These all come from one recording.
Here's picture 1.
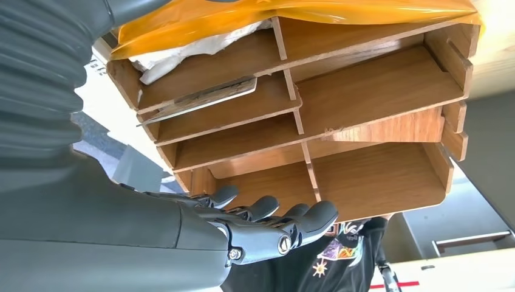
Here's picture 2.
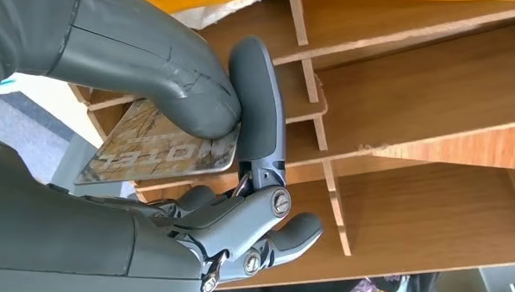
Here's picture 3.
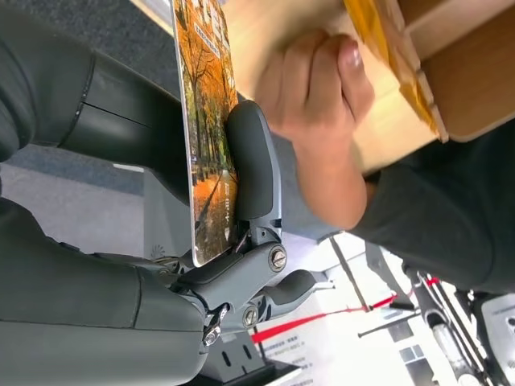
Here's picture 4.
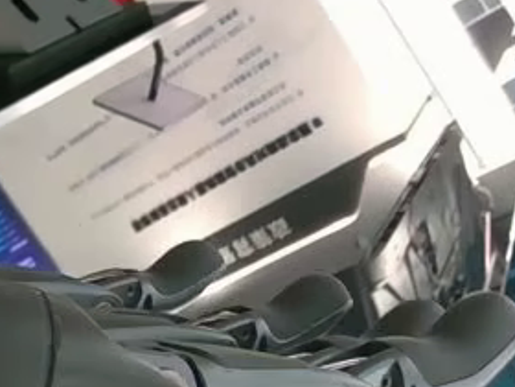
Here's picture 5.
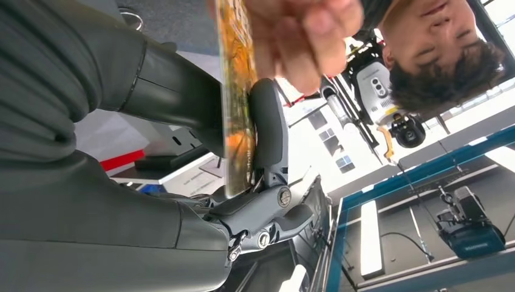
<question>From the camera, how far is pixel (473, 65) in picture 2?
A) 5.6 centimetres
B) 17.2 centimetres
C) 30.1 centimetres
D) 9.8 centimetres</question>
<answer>B)</answer>
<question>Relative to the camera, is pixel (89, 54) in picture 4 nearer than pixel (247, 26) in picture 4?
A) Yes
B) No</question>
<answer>A)</answer>
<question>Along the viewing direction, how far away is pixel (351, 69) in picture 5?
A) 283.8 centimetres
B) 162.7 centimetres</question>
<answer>B)</answer>
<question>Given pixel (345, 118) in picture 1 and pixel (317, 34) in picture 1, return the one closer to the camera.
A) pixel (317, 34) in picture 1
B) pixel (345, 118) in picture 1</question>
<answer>A)</answer>
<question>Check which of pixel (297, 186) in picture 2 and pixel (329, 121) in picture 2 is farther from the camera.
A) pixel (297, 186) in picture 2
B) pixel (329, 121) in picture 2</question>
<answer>A)</answer>
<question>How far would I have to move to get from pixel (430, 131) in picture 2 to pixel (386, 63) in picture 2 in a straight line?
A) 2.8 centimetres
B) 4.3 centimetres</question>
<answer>B)</answer>
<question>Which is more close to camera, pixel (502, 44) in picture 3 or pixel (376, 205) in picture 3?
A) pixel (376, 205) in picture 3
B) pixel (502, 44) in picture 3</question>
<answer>B)</answer>
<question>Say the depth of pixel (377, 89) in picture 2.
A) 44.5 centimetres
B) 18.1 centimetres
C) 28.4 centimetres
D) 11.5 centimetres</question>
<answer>B)</answer>
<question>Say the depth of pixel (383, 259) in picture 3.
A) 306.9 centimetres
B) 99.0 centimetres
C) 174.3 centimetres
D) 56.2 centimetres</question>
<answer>A)</answer>
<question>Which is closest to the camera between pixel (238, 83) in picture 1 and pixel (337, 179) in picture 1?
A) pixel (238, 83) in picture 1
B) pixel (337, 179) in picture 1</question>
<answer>A)</answer>
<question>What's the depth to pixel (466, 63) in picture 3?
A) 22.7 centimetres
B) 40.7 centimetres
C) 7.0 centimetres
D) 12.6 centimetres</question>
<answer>A)</answer>
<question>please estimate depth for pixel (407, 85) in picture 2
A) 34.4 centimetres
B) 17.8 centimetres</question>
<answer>B)</answer>
